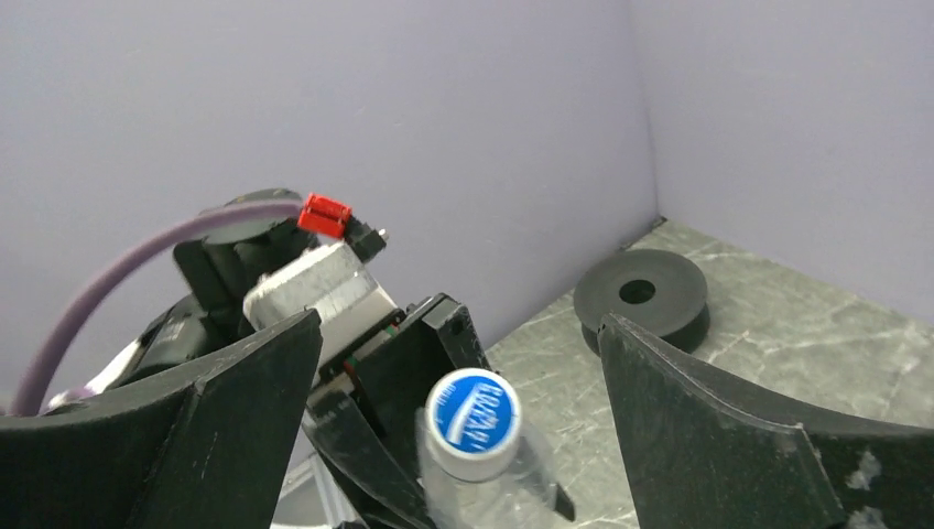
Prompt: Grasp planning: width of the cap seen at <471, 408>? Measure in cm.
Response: 3.1 cm

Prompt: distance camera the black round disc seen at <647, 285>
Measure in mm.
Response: 752 mm

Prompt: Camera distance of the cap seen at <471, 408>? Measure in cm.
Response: 15.6 cm

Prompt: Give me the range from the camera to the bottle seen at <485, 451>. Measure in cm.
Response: 15.3 cm

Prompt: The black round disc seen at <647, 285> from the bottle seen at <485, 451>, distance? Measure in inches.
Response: 25.9 in

